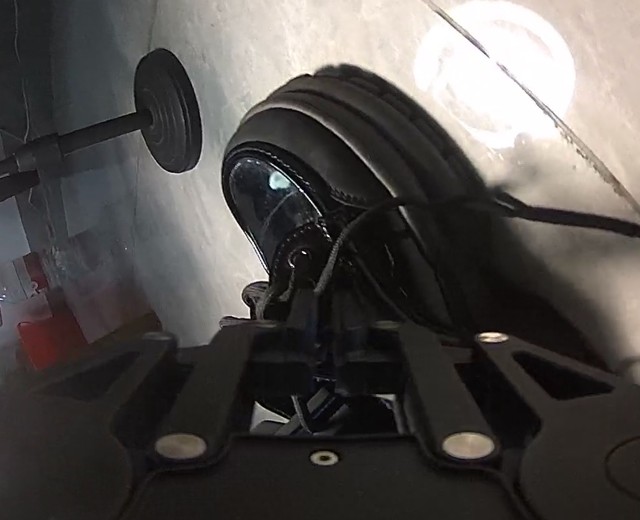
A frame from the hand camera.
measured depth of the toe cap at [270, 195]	8.7 inches.
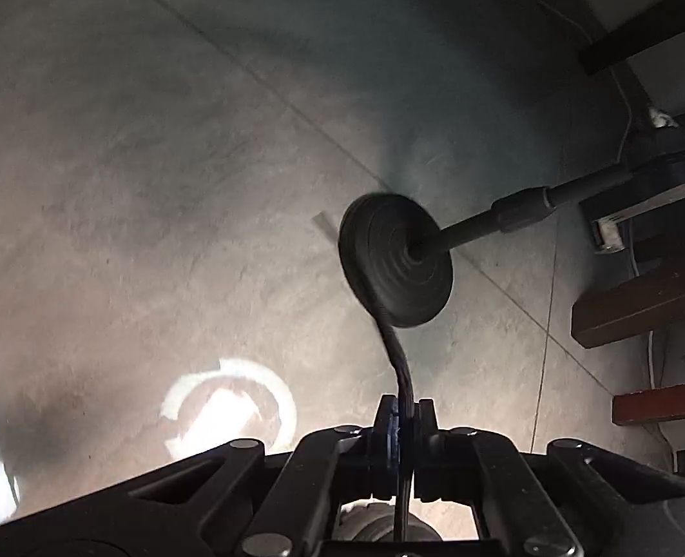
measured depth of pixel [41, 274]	9.2 inches.
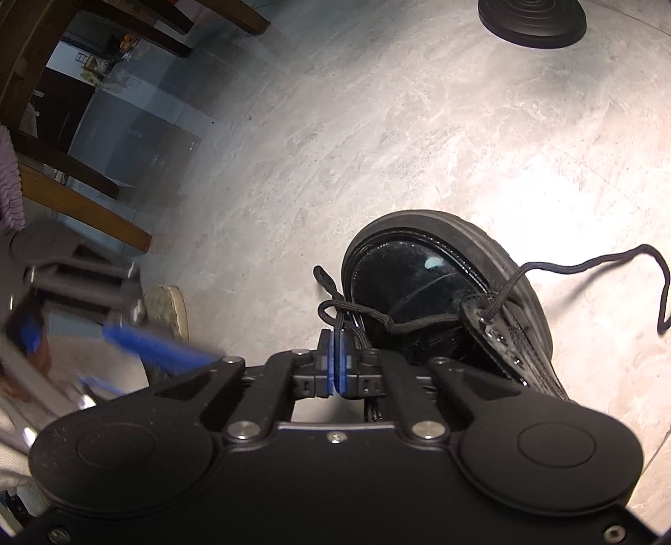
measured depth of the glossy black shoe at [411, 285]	6.1 inches.
